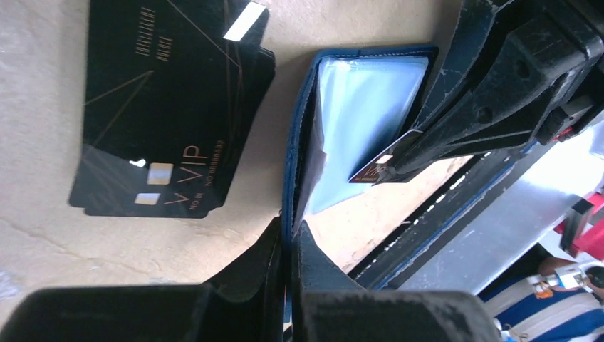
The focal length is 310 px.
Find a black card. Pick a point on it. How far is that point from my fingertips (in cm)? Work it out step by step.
Where the fingertips would meet: at (290, 224), depth: about 14.8 cm
Black card: at (179, 81), depth: about 11.0 cm
Ahead = object depth - fingertip depth = 11.0 - 14.8 = -3.8 cm
Right of the fingertips: about -3.8 cm
Down from the fingertips: about -5.8 cm
Distance = sqrt(ahead^2 + right^2 + down^2) = sqrt((-3.8)^2 + (-3.8)^2 + (-5.8)^2) = 7.9 cm
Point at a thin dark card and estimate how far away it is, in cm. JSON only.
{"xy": [367, 176], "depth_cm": 20.8}
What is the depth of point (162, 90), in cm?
10.9
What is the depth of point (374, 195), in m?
0.247
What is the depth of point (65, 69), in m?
0.101
